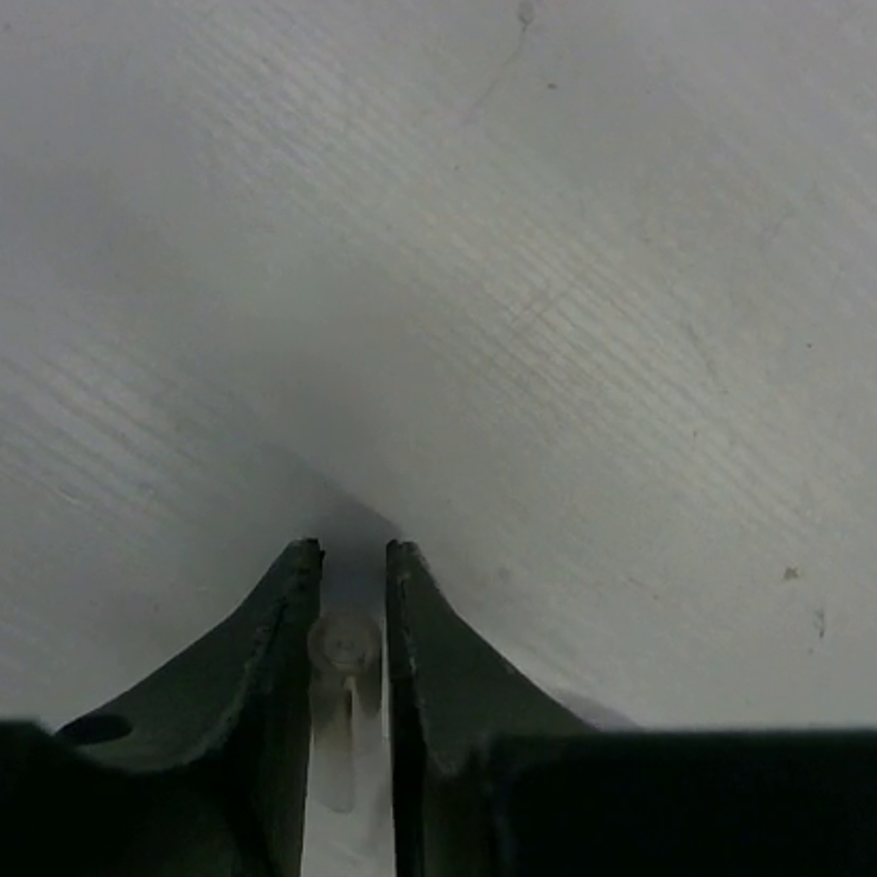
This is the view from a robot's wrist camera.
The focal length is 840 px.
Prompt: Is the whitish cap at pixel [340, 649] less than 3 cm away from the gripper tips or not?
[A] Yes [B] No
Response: [A] Yes

